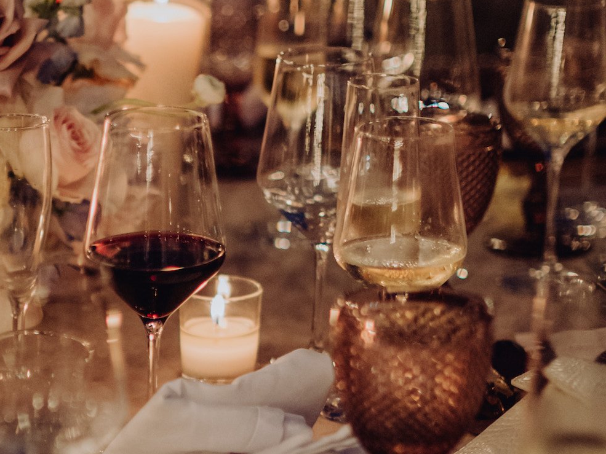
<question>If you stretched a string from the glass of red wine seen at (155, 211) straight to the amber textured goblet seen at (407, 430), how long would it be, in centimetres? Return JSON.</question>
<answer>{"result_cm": 30.8}</answer>
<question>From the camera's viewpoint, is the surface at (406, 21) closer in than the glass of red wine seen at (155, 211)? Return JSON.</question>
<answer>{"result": false}</answer>
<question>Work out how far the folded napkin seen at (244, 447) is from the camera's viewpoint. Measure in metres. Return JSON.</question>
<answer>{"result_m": 1.598}</answer>
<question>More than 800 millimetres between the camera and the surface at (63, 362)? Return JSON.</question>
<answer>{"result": true}</answer>
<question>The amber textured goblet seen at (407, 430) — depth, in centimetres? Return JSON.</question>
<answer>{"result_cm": 145.8}</answer>
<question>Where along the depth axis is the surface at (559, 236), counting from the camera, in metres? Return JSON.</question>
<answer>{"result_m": 2.172}</answer>
